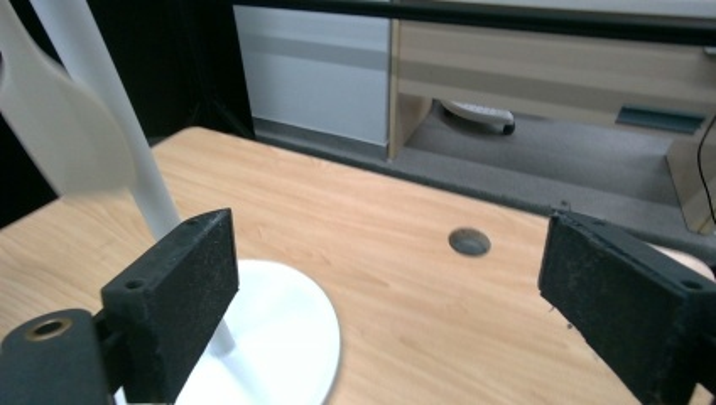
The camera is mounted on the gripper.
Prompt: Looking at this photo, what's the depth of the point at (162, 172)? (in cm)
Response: Roughly 57.0 centimetres

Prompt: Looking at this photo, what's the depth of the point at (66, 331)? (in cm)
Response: Roughly 5.5 centimetres

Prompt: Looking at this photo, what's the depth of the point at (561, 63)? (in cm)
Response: Roughly 121.7 centimetres

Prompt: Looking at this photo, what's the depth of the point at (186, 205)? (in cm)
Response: Roughly 50.7 centimetres

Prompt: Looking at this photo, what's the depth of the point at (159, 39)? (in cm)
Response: Roughly 152.9 centimetres

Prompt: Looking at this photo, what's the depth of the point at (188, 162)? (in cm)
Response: Roughly 59.4 centimetres

